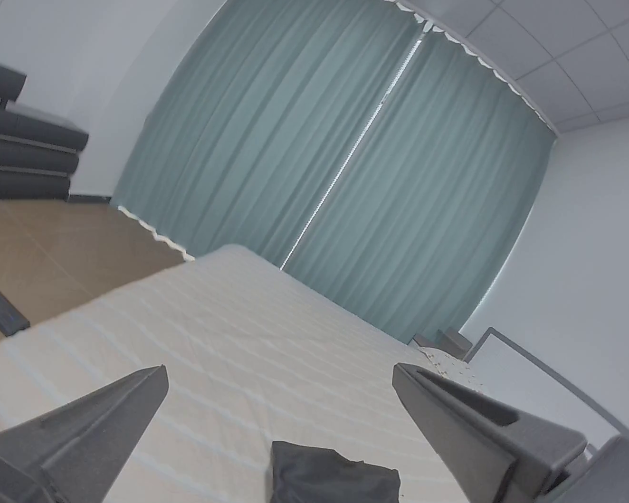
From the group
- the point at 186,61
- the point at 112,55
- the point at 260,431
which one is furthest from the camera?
the point at 186,61

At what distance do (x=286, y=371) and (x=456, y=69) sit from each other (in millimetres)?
2567

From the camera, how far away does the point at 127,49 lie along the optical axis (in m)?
1.112

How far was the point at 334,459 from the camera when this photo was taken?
40.7 centimetres

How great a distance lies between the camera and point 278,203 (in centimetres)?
181.1

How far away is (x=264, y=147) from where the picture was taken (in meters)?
1.740

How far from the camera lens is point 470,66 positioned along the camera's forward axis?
1.712 meters

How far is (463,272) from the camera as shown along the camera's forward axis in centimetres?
196.6

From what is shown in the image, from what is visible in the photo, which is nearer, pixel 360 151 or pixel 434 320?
pixel 360 151

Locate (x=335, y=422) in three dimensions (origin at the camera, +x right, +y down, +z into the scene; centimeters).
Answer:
(6.1, 42.0, 53.9)

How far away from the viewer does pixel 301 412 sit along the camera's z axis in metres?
0.506

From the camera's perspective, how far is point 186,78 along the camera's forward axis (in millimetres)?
1608

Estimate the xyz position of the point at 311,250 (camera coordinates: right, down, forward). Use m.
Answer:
(-0.023, -0.007, 1.878)

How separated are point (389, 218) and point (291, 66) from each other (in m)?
1.415

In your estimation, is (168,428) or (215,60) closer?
(168,428)

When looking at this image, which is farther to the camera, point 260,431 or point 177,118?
point 177,118

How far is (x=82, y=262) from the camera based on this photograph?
0.957 meters

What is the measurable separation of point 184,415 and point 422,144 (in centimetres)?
212.0

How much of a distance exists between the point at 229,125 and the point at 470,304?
2.521 metres

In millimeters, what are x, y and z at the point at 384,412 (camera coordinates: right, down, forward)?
(235, 509, 695)

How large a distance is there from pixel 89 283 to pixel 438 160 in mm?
2431

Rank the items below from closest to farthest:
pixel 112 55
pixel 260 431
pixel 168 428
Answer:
pixel 168 428 < pixel 260 431 < pixel 112 55

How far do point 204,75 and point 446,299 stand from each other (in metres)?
2.764
